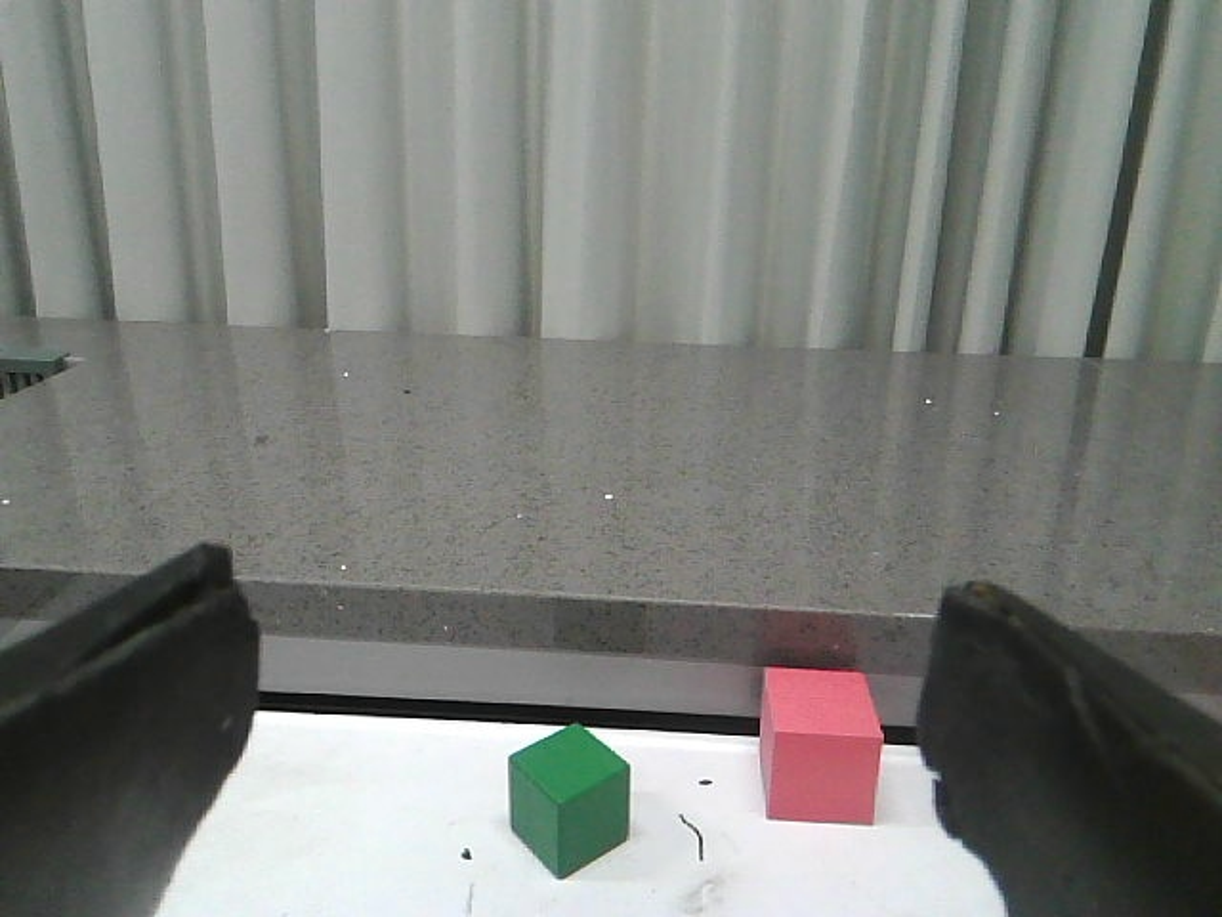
If the pink cube @ (821,734) and the green cube @ (566,778) are sorted by x with reverse=False, which ends up last, the green cube @ (566,778) or the pink cube @ (821,734)? -> The pink cube.
In a copy of this image mirrored left-to-right, is the green cube @ (566,778) to the left or right of the pink cube @ (821,734)? -> Right.
